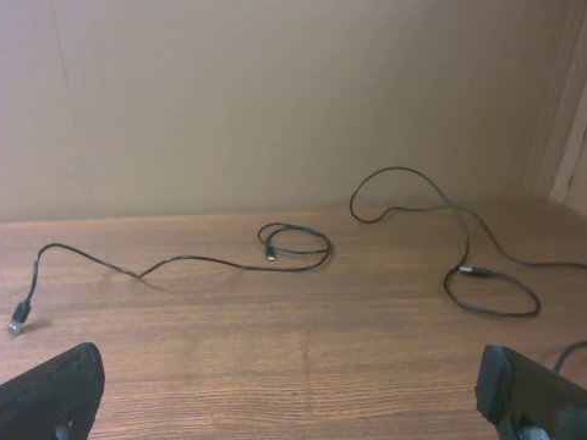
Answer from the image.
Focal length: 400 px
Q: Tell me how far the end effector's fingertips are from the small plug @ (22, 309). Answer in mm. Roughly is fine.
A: about 394 millimetres
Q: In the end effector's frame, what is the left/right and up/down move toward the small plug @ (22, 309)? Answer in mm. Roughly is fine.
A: 268 millimetres to the left; 167 millimetres down
